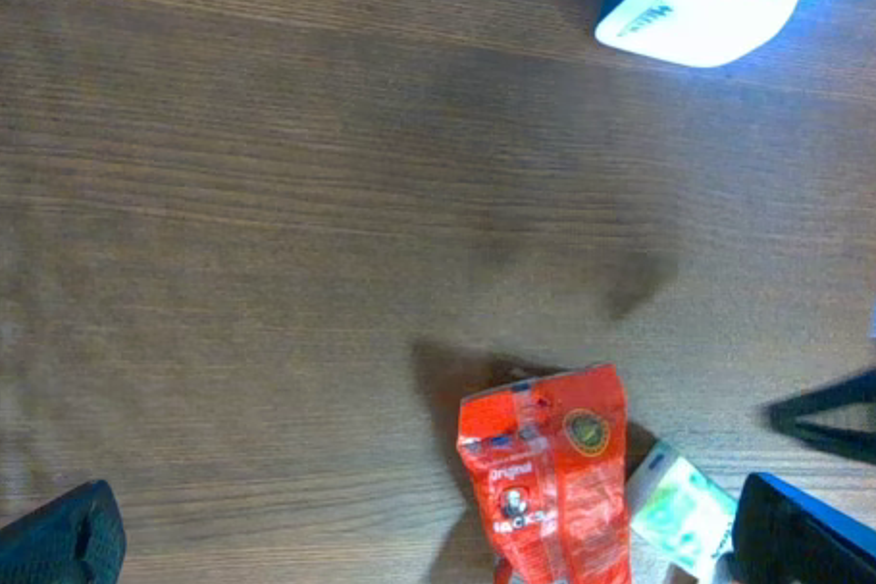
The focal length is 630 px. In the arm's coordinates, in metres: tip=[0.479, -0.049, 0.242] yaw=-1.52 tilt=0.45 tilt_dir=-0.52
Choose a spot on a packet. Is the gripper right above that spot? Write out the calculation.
Packet: pixel (540, 426)
Going straight down, the gripper lands at: (315, 315)
Gap right in the picture ≈ 0.119 m
Gap up in the picture ≈ -0.060 m
Picture right, in the arm's axes = (cos(yaw), sin(yaw)) = (cos(-1.52), sin(-1.52)) = (0.051, -0.999)
Picture up, in the arm's axes = (-sin(yaw), cos(yaw)) = (0.999, 0.051)
Move = gap right × picture right + gap up × picture up = 0.119 × (0.051, -0.999) + (-0.060) × (0.999, 0.051) = (-0.054, -0.122) m
New position = tip + move = (0.479, -0.049) + (-0.054, -0.122) = (0.425, -0.171) m
Distance to move = √((-0.054)² + (-0.122)²) = 0.133 m
Lined up (within 0.02 m)? 0.133 ≥ 0.02, so no
